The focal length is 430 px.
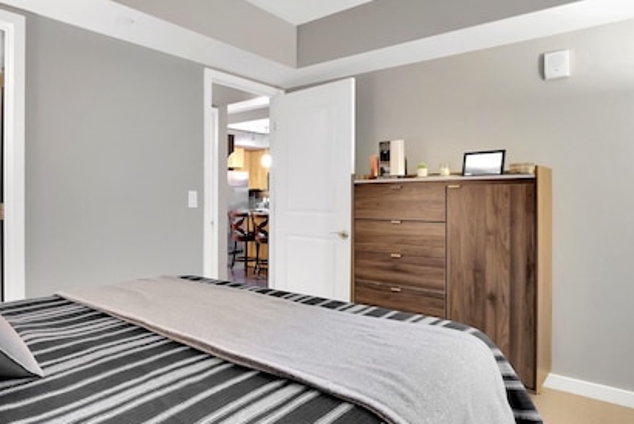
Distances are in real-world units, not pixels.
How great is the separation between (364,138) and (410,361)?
9.11 feet

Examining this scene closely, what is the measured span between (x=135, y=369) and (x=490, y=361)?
1008mm

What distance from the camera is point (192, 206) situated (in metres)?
3.26

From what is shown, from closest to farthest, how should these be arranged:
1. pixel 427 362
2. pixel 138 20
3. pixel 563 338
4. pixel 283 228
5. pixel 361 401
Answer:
pixel 361 401
pixel 427 362
pixel 138 20
pixel 563 338
pixel 283 228

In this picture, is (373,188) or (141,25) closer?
(141,25)

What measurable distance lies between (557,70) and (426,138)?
90cm

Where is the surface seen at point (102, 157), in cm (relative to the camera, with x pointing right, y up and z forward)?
(-140, 36, 264)

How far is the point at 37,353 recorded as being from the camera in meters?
1.06

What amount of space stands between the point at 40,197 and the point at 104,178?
1.37ft

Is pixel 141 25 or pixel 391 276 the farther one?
pixel 391 276

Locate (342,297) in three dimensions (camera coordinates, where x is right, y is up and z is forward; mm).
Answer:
(180, -679, 3512)

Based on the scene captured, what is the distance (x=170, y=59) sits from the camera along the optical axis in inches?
120

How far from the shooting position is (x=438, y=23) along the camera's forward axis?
289 cm

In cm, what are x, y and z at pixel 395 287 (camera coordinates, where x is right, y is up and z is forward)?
(53, -53, 317)

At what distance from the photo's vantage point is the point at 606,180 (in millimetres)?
2854

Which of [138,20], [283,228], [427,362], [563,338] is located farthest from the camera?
[283,228]

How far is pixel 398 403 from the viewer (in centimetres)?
95

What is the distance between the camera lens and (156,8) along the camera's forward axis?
2.42m

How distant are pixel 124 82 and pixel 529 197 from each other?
2629 millimetres

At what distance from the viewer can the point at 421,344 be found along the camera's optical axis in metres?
1.26

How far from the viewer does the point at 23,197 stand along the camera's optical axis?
223cm

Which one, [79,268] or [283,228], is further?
[283,228]

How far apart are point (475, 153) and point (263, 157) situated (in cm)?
642
